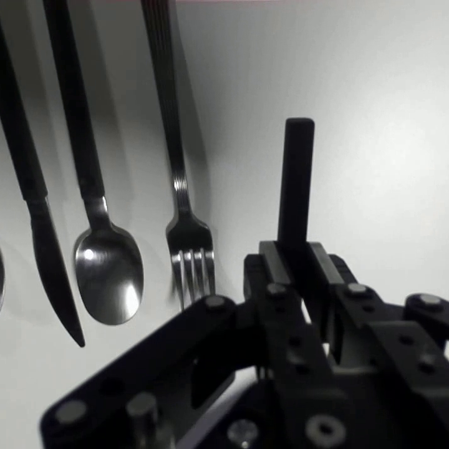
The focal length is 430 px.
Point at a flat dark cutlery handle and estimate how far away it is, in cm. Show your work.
Position in the image: (297, 178)
Opposite edges: (291, 249), (300, 117)
Apparent span = sqrt((300 - 291)^2 + (249 - 117)^2) = 132 px
Real span ≈ 4.9 cm
Distance = focal length * real span / apparent span = 430 * 4.9 / 132 = 16.0 cm
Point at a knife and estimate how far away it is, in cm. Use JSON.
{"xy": [14, 137], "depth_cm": 22.5}
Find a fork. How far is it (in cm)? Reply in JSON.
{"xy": [173, 130], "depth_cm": 22.7}
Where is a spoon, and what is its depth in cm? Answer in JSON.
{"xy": [108, 274], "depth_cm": 24.6}
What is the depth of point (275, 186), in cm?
24.1
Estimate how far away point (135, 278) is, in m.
0.250
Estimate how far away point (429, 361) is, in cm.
8.8
